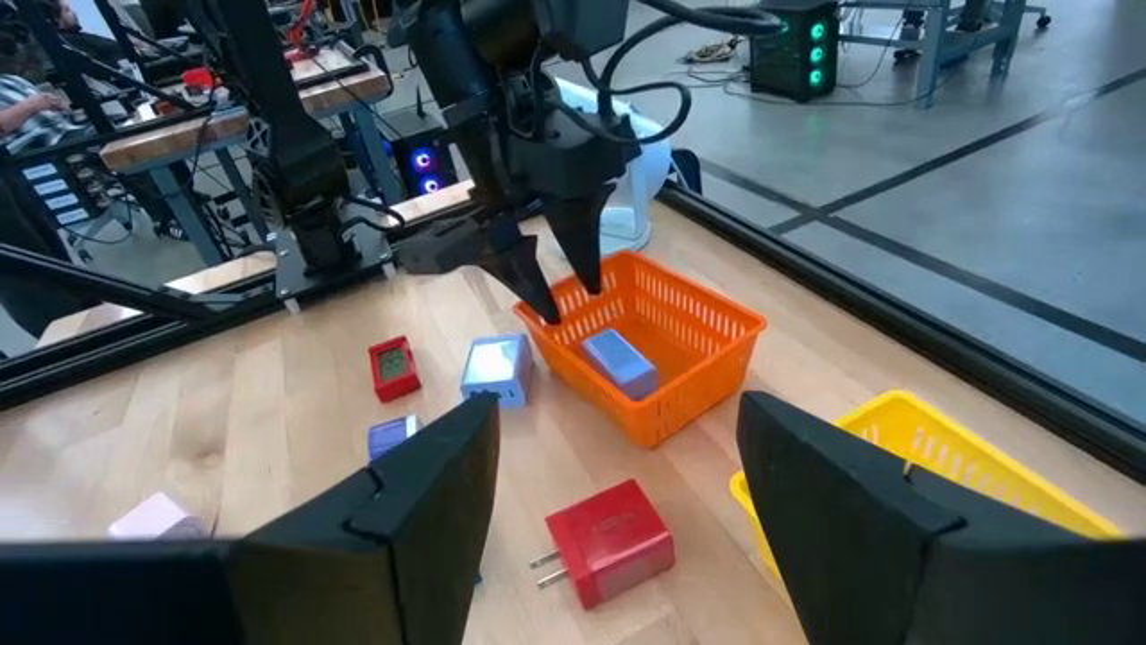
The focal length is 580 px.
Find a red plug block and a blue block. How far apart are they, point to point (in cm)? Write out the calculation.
Red plug block: at (611, 534), depth ≈ 30.2 cm
Blue block: at (498, 361), depth ≈ 43.7 cm
Offset across the image ≈ 11.0 cm
Depth offset = 43.7 - 30.2 = 13.5 cm
Distance = sqrt(offset across the image^2 + depth offset^2) = sqrt(11.0^2 + 13.5^2) = 17.4 cm
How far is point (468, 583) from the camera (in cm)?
8.6
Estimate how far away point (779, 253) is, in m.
0.51
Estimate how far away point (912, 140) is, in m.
2.63
